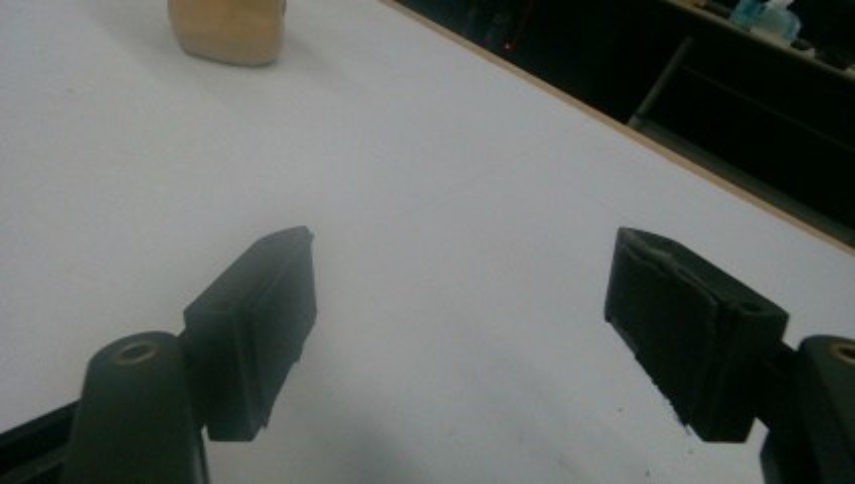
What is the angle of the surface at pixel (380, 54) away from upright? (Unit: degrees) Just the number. 90
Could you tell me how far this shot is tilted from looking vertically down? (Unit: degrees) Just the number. 52
